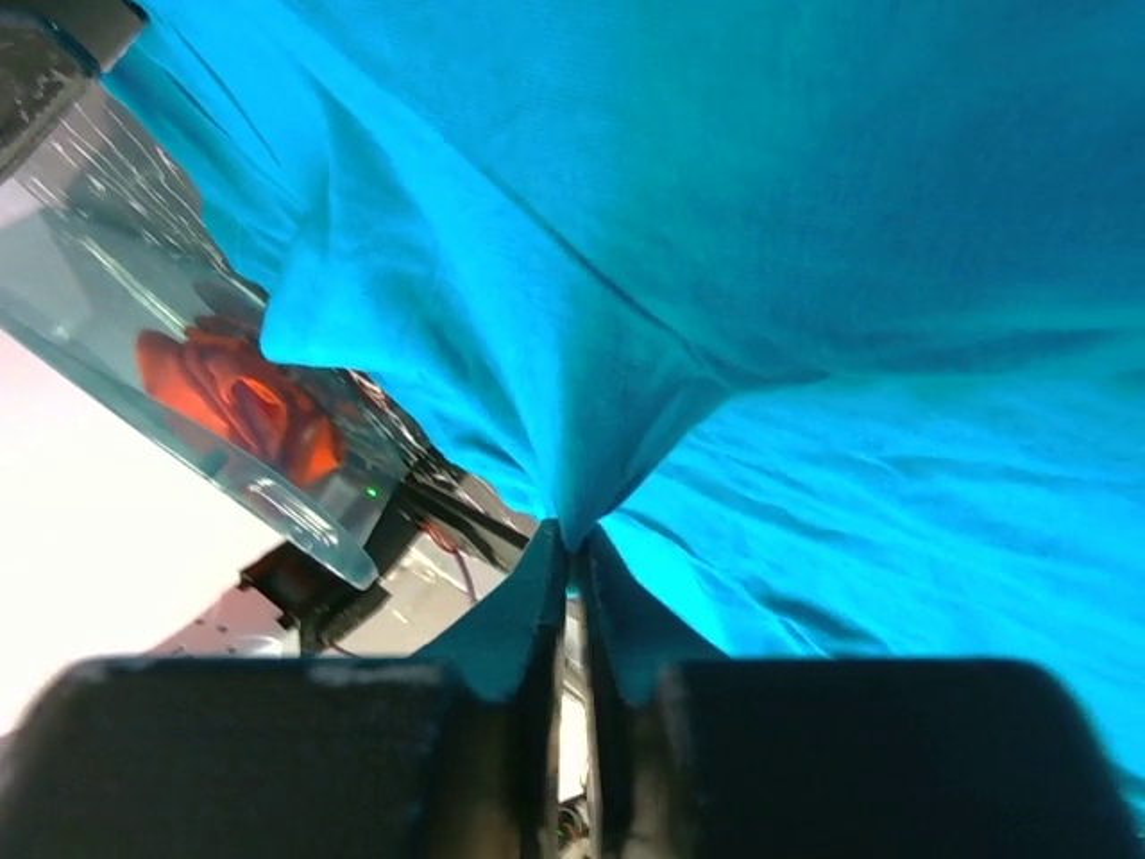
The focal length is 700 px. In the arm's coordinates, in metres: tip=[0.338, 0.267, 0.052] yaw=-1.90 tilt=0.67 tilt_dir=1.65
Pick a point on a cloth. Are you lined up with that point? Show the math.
Cloth: pixel (761, 285)
Spot straight below the gripper: (609, 478)
Error right in the image ≈ 0.011 m
Error up in the image ≈ 0.048 m
Image right, in the arm's axes = (cos(yaw), sin(yaw)) = (cos(-1.90), sin(-1.90)) = (-0.323, -0.946)
Image up, in the arm's axes = (-sin(yaw), cos(yaw)) = (0.946, -0.323)
Move = error right × image right + error up × image up = 0.011 × (-0.323, -0.946) + 0.048 × (0.946, -0.323) = (0.042, -0.026) m
Goal = tip + move = (0.338, 0.267) + (0.042, -0.026) = (0.380, 0.241) m
Distance to move = √(0.042² + (-0.026)²) = 0.049 m
Lined up (within 0.02 m)? 0.049 ≥ 0.02, so no
